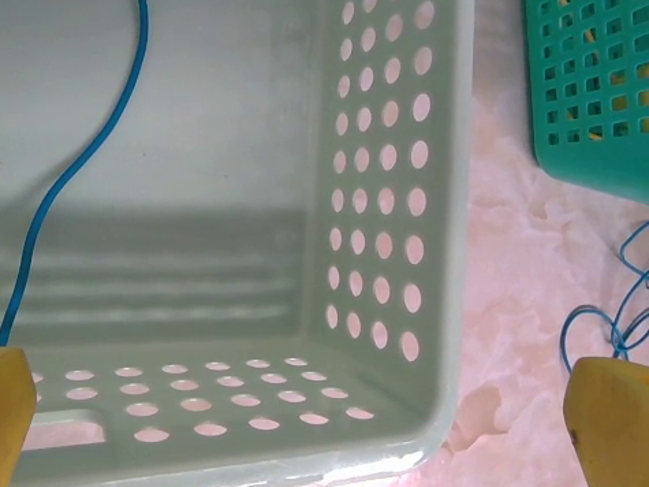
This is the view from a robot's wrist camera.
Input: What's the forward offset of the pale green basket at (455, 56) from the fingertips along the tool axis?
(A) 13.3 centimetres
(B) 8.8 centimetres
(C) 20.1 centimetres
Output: B
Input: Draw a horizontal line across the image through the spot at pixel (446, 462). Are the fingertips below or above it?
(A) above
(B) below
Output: A
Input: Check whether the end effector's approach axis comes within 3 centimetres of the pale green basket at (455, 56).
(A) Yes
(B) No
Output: B
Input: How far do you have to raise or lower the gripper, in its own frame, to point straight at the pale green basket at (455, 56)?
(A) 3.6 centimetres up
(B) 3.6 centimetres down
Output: A
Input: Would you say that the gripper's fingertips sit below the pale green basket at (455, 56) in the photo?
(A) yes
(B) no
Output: A
